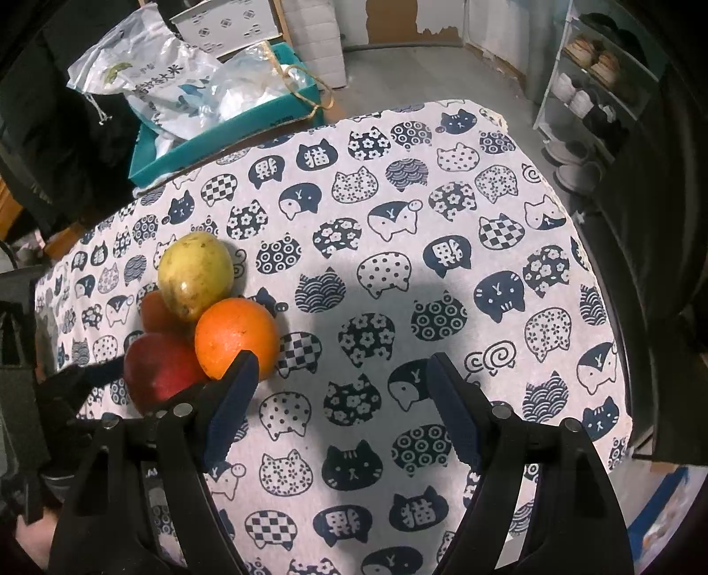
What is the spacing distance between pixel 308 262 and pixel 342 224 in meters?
0.043

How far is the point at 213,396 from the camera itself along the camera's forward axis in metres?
0.080

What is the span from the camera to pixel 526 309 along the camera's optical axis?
0.548 ft

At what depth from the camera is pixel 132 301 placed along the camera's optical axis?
0.756ft

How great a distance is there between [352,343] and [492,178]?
0.185 m

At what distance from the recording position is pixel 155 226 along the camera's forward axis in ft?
0.813

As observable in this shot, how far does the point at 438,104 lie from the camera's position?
0.235 meters

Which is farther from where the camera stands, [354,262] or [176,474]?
[354,262]

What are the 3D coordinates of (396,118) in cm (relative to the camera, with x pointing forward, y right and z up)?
(23.6, 5.5, 17.1)

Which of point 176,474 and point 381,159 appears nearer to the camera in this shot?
point 176,474

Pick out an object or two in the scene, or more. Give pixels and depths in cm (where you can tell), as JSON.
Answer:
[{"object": "teal box", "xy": [221, 137], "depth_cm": 34.7}, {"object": "shoe rack", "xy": [589, 89]}, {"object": "apple", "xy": [159, 372], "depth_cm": 14.1}]

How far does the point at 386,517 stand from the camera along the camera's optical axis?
0.132 meters

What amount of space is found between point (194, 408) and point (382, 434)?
13.3 centimetres

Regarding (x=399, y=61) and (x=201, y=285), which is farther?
(x=399, y=61)

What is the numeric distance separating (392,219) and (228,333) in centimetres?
15.4

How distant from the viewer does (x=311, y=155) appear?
238mm

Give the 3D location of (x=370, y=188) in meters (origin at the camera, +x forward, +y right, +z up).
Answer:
(0.232, 0.025, 0.087)

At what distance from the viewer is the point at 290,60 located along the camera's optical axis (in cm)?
39.7
